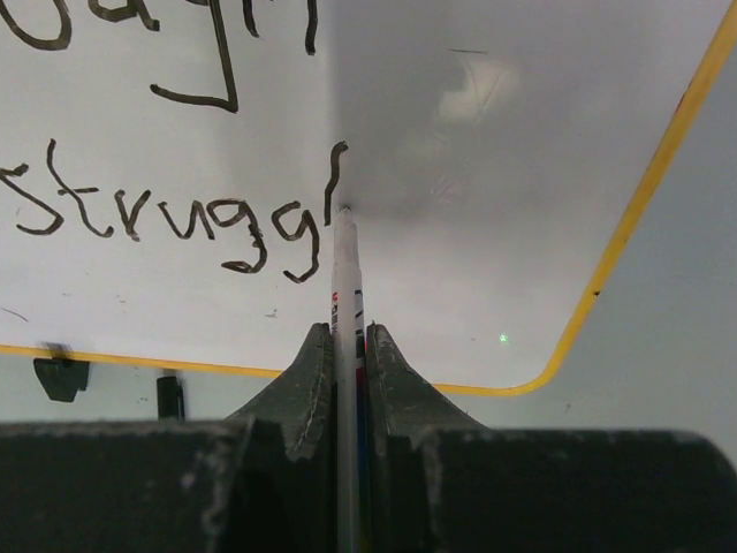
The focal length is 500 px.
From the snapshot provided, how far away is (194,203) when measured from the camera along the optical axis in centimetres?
18.6

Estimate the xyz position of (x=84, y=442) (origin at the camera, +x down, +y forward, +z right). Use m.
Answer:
(0.012, 0.034, -0.020)

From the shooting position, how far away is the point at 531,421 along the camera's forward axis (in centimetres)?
27.9

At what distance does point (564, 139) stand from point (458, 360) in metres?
0.118

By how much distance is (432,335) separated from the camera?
0.229m

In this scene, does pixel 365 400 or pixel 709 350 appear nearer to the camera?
pixel 365 400

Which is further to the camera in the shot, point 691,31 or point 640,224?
point 640,224

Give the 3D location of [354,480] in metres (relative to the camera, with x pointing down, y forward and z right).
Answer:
(0.038, 0.091, -0.003)

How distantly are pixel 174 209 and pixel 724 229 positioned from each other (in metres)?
0.293

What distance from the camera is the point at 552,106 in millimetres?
151

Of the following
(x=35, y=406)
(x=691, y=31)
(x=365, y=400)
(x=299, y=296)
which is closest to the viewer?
(x=365, y=400)

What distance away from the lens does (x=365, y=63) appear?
14.6 cm

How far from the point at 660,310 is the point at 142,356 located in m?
0.286

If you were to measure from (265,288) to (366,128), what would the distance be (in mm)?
88

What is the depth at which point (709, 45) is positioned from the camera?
0.136 meters

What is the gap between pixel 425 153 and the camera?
0.165 metres

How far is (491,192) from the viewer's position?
17.4 centimetres
